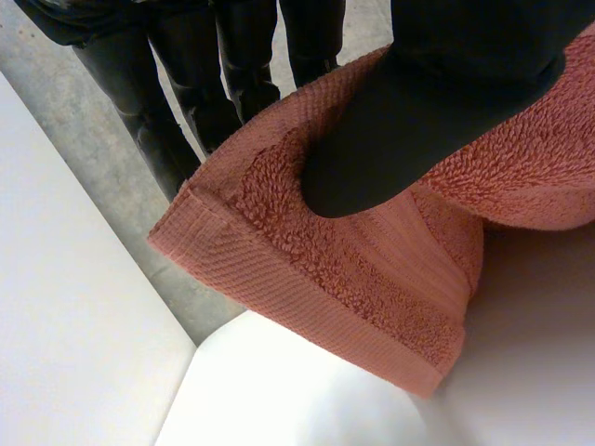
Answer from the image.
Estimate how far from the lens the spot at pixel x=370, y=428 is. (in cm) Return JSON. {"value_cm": 22.9}
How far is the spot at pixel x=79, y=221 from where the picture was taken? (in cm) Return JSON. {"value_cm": 52.0}
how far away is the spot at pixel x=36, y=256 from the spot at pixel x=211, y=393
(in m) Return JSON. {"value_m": 0.249}
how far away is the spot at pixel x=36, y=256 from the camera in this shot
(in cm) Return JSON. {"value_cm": 40.4}
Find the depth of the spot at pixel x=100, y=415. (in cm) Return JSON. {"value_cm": 35.0}
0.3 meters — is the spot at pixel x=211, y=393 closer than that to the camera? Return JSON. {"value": false}
